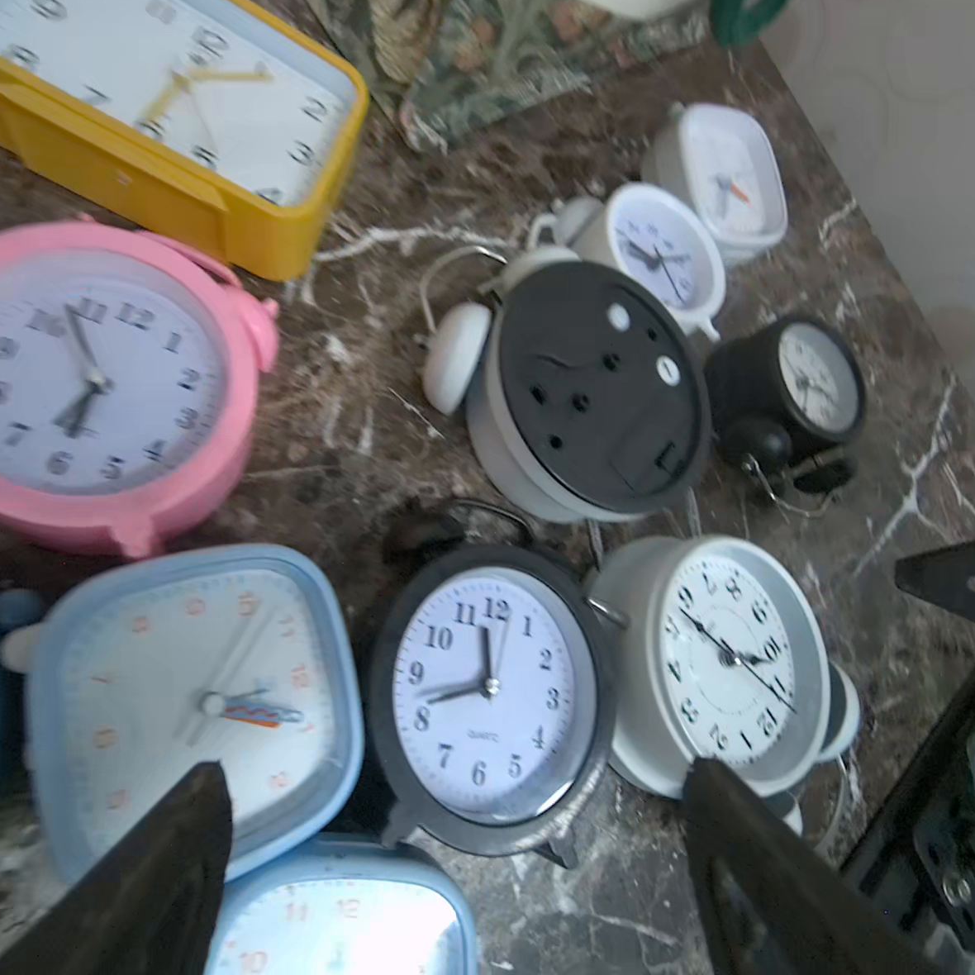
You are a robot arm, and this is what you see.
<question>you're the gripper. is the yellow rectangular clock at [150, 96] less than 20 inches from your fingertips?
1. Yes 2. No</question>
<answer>1</answer>
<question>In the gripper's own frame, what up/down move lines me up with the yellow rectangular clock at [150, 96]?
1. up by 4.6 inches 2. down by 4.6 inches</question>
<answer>1</answer>
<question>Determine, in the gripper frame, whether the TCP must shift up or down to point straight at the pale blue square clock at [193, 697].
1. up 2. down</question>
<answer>2</answer>
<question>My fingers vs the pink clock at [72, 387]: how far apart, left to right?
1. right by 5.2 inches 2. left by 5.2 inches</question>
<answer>2</answer>
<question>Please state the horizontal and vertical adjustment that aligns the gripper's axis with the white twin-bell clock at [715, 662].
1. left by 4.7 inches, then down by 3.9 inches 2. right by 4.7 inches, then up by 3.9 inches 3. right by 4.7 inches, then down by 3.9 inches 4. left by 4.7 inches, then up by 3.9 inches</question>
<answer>3</answer>
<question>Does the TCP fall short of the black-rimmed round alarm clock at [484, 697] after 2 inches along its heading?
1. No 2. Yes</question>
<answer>2</answer>
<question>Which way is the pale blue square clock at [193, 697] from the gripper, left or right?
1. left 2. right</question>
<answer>1</answer>
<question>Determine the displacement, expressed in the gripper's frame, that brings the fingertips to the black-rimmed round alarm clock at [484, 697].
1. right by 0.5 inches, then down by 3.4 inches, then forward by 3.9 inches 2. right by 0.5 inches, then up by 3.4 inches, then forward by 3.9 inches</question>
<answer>1</answer>
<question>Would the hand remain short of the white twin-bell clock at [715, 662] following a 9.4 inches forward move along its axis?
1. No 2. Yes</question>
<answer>1</answer>
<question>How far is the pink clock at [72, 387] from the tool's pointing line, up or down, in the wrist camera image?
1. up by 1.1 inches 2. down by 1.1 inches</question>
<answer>1</answer>
